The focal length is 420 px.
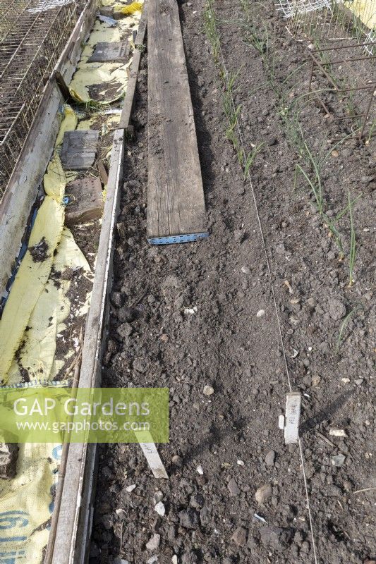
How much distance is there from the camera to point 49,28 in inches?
186

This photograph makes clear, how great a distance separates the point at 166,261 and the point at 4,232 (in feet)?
3.79

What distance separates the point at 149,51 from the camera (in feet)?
15.4

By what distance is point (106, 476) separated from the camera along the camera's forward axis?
76.9 inches

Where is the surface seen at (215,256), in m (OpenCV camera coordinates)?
(0.18, -0.16, 2.71)

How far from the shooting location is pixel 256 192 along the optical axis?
9.79ft

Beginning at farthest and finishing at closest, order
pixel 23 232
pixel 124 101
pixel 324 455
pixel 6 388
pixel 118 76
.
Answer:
pixel 118 76 > pixel 124 101 > pixel 23 232 > pixel 6 388 > pixel 324 455

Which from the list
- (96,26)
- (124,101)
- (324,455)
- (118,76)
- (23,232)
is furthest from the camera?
(96,26)

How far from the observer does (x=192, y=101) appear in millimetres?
4000

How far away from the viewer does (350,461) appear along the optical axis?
6.07 ft

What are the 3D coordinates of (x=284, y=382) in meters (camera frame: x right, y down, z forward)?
(0.49, 0.51, 2.12)

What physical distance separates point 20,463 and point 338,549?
1.52m

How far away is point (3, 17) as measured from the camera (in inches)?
200

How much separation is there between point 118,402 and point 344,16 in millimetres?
4670

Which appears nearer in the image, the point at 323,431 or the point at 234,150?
the point at 323,431

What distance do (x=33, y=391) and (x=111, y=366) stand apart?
47 centimetres

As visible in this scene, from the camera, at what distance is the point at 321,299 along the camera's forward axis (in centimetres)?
236

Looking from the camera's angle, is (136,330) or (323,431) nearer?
(323,431)

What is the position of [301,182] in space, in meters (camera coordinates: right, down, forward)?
(0.81, -0.72, 2.99)

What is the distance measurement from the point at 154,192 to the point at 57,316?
45.7 inches

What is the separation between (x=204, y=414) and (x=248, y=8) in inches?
197

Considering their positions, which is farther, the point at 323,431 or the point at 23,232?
the point at 23,232

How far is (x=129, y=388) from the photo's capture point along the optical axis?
220cm
